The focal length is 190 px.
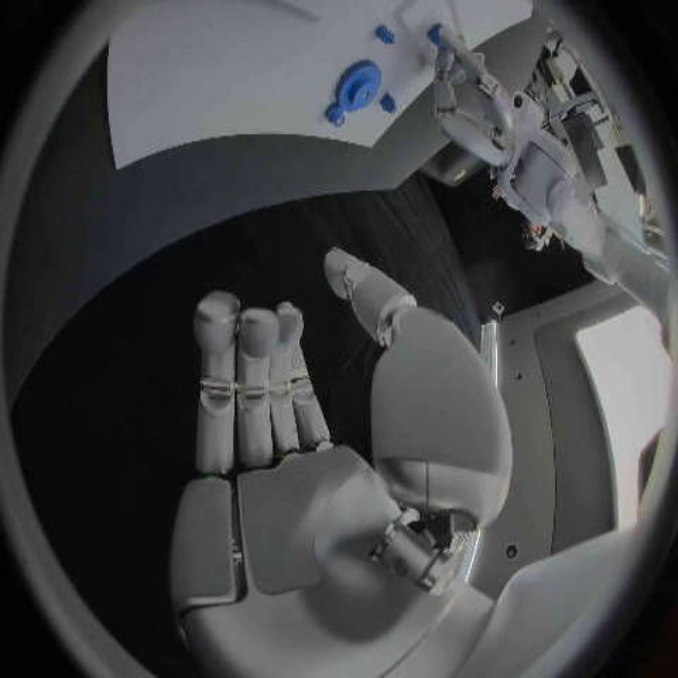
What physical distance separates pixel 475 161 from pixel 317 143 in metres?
1.653

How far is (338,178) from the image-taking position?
380 millimetres

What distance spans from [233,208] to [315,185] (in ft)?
0.606

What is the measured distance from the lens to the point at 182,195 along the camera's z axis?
0.506 feet

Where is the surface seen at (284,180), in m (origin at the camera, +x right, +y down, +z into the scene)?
(-0.080, -0.212, 0.270)

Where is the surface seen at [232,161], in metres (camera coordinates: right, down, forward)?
(-0.118, -0.167, 0.168)

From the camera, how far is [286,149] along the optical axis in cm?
20.6

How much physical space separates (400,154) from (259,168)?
16.70 inches

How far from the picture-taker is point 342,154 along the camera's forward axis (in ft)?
0.970

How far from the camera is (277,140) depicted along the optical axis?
0.603 feet

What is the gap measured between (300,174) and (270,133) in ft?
0.412

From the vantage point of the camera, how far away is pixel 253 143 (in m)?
0.165

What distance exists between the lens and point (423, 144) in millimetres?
419

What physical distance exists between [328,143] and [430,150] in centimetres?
49.0

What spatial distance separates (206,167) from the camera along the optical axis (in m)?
0.149

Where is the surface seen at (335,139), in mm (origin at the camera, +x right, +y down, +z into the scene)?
(4, -253, 239)

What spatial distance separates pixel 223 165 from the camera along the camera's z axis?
0.165 metres
